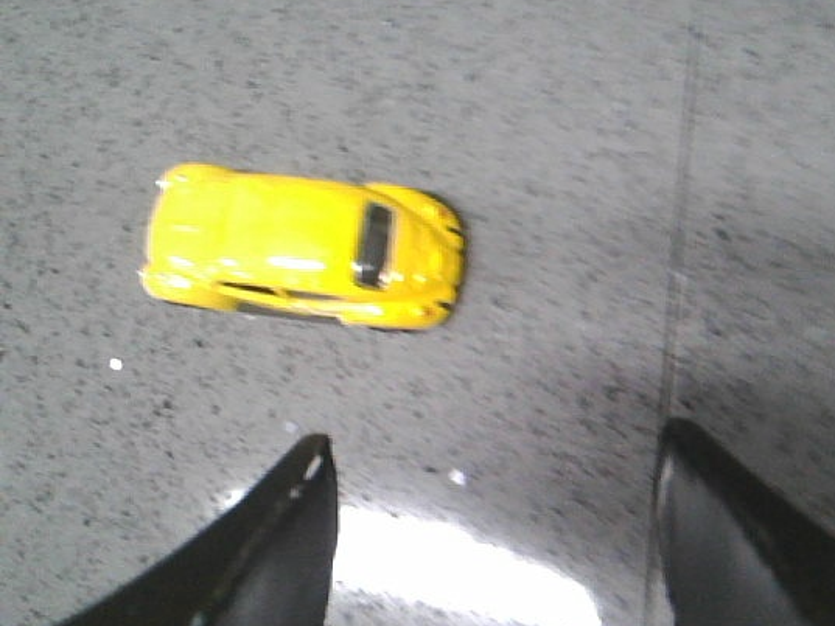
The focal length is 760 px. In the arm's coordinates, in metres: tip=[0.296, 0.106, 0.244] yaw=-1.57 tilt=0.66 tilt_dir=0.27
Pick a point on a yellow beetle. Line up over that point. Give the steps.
Yellow beetle: at (240, 239)
Where the gripper would land: (594, 486)
Offset right in the picture ≈ -0.102 m
Offset up in the picture ≈ 0.076 m
Picture right, in the arm's axes = (cos(yaw), sin(yaw)) = (cos(-1.57), sin(-1.57)) = (0.001, -1.000)
Picture up, in the arm's axes = (-sin(yaw), cos(yaw)) = (1.000, 0.001)
Move = offset right × picture right + offset up × picture up = -0.102 × (0.001, -1.000) + 0.076 × (1.000, 0.001) = (0.076, 0.102) m
Goal = tip + move = (0.296, 0.106) + (0.076, 0.102) = (0.372, 0.208) m
Distance to move = √(0.076² + 0.102²) = 0.127 m
Lined up before the move (within 0.02 m)? 0.127 ≥ 0.02, so no
